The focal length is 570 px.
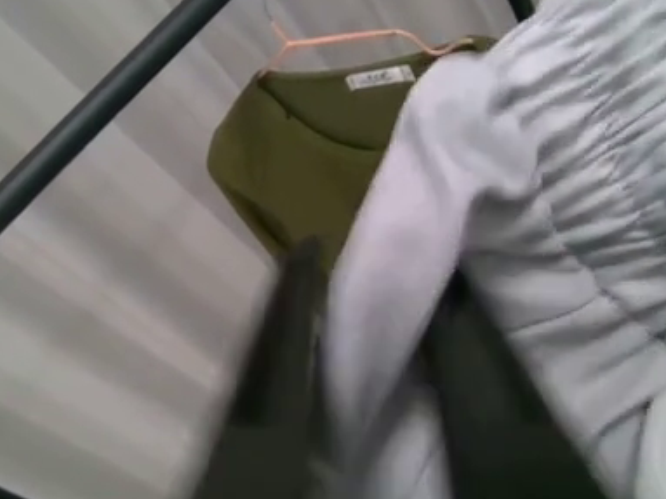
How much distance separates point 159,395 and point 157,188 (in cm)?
44.0

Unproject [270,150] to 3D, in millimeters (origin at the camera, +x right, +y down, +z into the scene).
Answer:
(-63, -101, 578)

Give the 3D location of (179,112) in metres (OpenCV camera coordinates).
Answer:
(-0.284, -0.256, 1.049)

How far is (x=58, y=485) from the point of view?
3.572ft

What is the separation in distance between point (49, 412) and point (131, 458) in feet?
0.69

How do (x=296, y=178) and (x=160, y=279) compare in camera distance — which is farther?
(x=160, y=279)

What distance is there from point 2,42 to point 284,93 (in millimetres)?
595

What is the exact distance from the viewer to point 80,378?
1.07 m

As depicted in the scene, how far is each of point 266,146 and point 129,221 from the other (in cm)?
57.0

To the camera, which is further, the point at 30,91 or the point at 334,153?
the point at 30,91

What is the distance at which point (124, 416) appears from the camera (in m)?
1.14

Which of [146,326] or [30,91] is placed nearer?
[30,91]

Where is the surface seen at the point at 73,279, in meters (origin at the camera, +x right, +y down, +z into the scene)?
(-0.475, 0.055, 1.018)

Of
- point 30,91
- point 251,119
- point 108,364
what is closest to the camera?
point 251,119

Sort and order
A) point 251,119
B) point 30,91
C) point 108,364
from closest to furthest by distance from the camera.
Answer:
1. point 251,119
2. point 30,91
3. point 108,364

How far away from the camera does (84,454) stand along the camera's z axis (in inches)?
44.07

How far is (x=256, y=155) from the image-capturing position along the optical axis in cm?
58.8

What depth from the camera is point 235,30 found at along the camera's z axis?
1.07m

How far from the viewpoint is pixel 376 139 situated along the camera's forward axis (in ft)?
1.82

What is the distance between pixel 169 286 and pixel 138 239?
0.12 metres

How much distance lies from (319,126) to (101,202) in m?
0.62

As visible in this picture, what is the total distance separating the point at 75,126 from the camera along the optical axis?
1.443 feet

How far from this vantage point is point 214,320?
119.1cm
